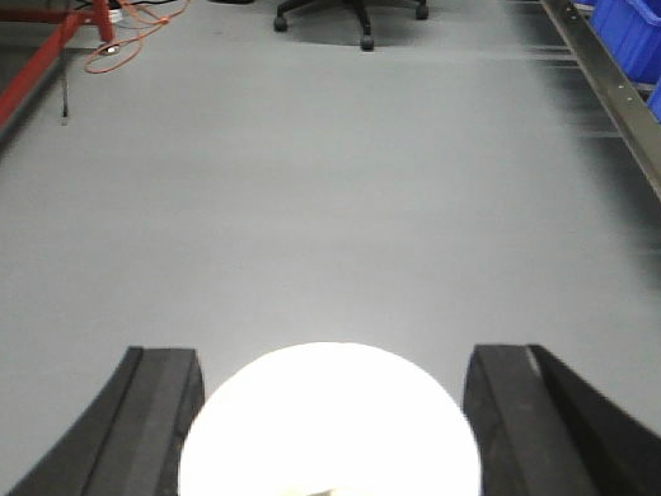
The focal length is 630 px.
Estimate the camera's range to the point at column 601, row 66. roughly 1.64 m
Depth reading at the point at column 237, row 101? roughly 2.04 m
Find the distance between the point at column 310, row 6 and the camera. roughly 2.55 m
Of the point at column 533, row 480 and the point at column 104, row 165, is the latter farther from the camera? yes
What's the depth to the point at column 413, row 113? roughly 2.02 m
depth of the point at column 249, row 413 roughly 0.12 m
